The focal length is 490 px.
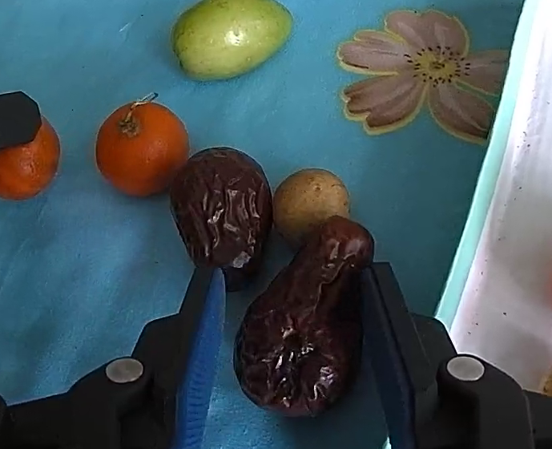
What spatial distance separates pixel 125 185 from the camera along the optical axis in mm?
171

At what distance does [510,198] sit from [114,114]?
14.3cm

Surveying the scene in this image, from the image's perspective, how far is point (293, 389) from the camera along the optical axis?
118 millimetres

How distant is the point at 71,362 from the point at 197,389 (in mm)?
92

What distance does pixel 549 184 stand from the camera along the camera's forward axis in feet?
0.477

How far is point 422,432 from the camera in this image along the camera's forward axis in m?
0.073

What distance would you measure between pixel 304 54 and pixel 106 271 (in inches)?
4.76

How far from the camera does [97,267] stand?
17.4cm

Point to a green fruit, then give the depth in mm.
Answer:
(231, 34), 185 mm

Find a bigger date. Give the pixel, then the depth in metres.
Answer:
(223, 210), 0.144 metres

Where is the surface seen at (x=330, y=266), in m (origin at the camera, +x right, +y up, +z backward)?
(0.014, -0.011, -0.125)

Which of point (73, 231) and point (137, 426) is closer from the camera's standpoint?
point (137, 426)

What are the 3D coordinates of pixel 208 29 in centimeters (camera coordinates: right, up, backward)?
(-2.7, 7.7, -18.4)

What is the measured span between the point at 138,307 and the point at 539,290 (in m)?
0.129

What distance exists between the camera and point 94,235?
7.09 inches

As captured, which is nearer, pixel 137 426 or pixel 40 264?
pixel 137 426

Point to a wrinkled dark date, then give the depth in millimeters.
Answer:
(303, 322), 121 millimeters

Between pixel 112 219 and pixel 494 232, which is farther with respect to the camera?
pixel 112 219

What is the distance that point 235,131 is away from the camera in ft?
0.625

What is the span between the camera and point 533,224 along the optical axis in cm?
14.1
